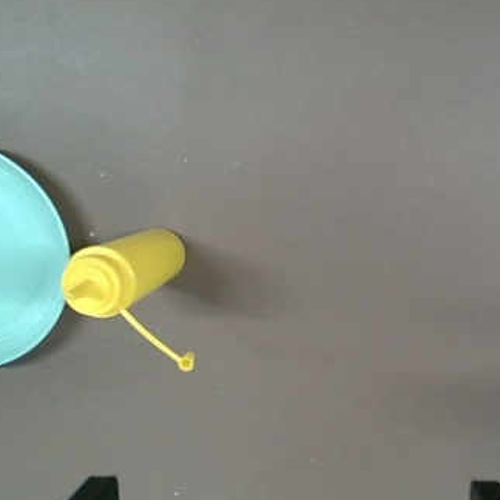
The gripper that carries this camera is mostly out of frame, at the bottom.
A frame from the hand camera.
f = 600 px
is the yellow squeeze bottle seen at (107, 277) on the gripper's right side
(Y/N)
N
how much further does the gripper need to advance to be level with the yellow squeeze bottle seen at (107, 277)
22.2 cm
